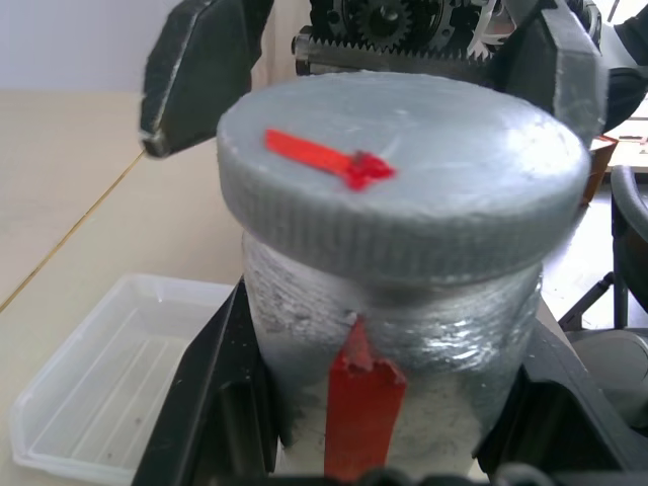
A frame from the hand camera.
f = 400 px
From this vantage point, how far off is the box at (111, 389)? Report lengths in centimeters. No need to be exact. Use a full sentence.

The z-distance from the camera to the box at (111, 389) is 22 cm.

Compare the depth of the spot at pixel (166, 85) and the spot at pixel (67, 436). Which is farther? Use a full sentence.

Checking the spot at pixel (166, 85) against the spot at pixel (67, 436), the farther from the camera turns out to be the spot at pixel (67, 436).

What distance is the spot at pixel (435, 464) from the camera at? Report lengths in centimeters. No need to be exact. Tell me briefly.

The spot at pixel (435, 464) sits 6 cm from the camera.

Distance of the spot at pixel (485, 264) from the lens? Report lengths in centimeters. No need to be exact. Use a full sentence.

The spot at pixel (485, 264) has a depth from the camera of 5 cm.

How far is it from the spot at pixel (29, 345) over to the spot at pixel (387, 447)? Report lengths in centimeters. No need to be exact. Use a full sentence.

The straight-line distance between the spot at pixel (29, 345) and the spot at pixel (387, 447) is 27 cm.

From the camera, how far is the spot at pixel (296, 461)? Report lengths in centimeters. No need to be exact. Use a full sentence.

Relative to the camera, the spot at pixel (296, 461) sits at a depth of 7 cm.

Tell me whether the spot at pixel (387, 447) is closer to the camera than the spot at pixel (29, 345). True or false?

True

